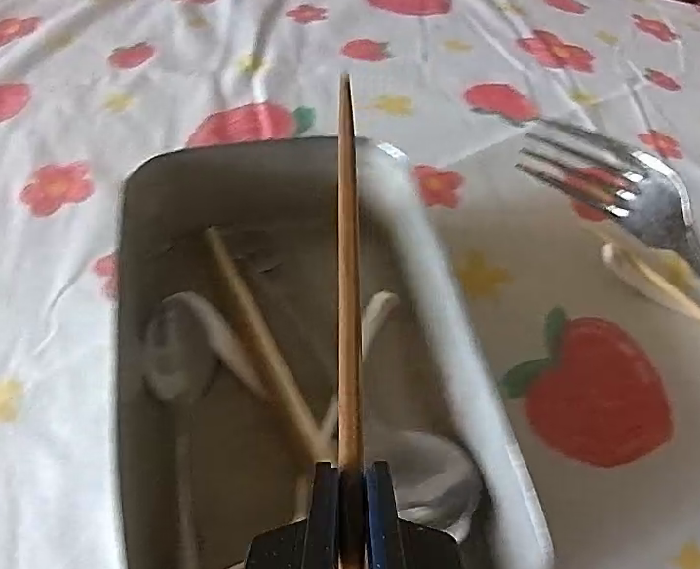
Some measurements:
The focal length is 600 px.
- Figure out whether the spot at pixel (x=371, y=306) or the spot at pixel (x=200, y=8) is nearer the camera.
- The spot at pixel (x=371, y=306)
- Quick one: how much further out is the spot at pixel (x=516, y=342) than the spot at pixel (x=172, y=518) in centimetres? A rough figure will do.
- Roughly 7 cm
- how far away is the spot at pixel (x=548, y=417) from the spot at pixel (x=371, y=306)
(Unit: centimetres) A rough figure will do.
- Roughly 9 cm
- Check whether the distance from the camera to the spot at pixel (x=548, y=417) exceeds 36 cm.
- No
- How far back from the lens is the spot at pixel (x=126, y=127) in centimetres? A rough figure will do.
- Roughly 34 cm
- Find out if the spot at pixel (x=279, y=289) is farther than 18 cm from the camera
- Yes
